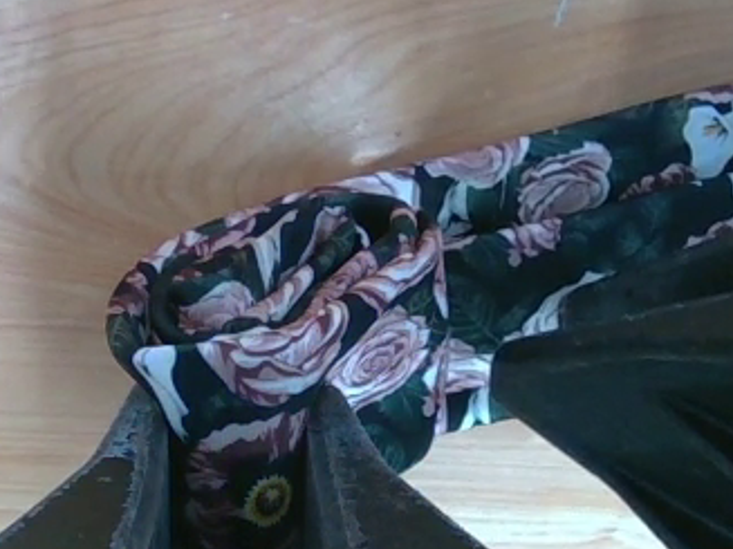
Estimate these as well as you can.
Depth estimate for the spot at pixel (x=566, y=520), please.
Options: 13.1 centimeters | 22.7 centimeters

22.7 centimeters

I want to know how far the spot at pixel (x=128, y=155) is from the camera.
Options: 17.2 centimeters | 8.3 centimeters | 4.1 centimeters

17.2 centimeters

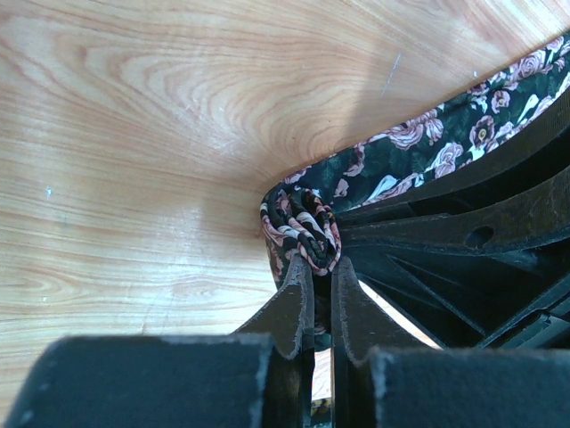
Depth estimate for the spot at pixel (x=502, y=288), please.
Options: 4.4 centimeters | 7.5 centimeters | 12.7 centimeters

12.7 centimeters

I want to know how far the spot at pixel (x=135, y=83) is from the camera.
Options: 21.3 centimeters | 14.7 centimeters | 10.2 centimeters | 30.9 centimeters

14.7 centimeters

